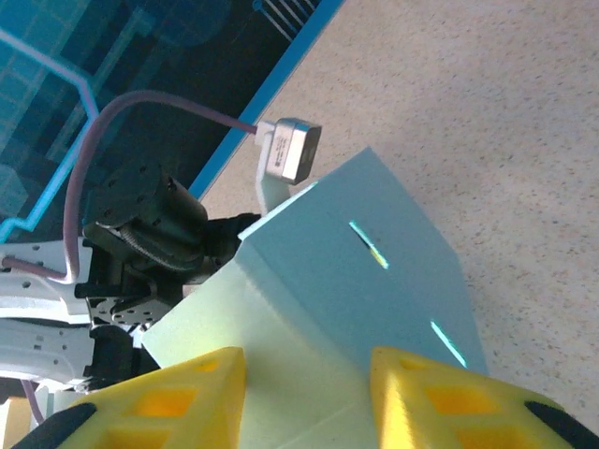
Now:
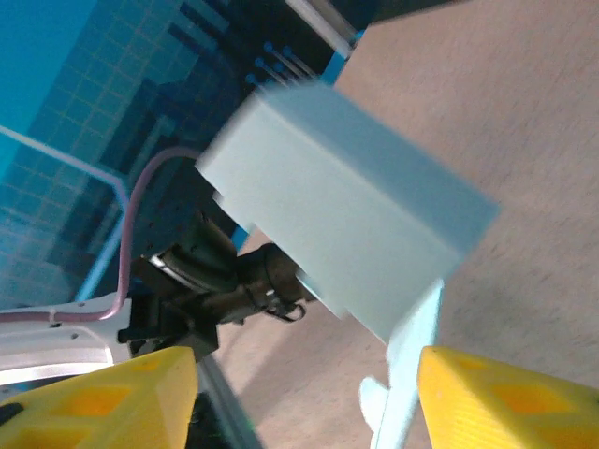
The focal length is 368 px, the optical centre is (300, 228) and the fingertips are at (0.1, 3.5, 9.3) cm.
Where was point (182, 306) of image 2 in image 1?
[145, 271]
